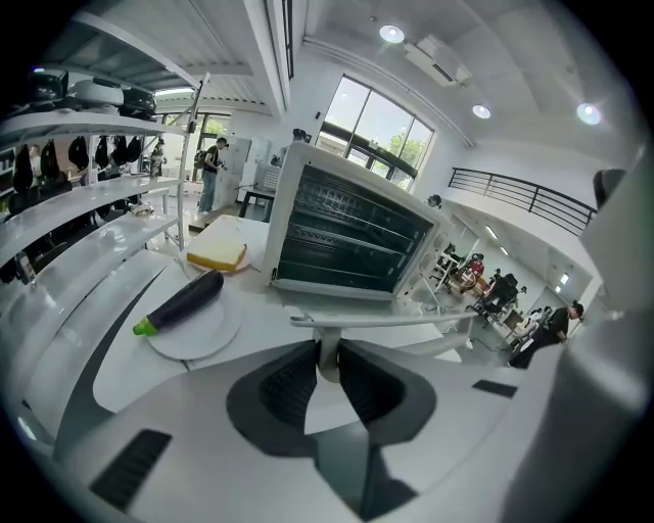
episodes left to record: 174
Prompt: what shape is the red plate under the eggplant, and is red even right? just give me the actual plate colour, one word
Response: White

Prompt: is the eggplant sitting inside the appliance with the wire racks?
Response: No, it's on the plate.

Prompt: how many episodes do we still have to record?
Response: 174 episodes

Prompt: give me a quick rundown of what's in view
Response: A gripper is up against a white oven-like appliance with wire racks inside, on a white work surface. To the left there's an eggplant on a white plate, a yellow and white item behind it, and white metal shelving. The background is a bright, high-ceilinged room with several people and a big window.

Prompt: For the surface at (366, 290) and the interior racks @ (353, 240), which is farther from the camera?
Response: the surface at (366, 290)

